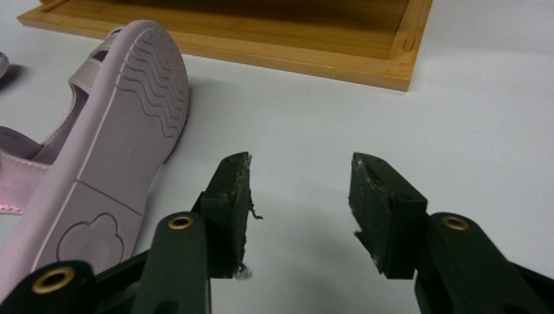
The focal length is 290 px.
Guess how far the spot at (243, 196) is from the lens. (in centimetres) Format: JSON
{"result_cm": 8.6}
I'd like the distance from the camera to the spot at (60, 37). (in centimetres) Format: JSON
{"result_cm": 32.7}
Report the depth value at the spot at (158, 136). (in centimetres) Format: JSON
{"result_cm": 16.5}
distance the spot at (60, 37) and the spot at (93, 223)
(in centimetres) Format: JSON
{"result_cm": 31.8}
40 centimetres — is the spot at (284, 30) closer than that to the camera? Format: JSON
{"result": true}
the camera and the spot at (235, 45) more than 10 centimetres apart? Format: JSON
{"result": true}
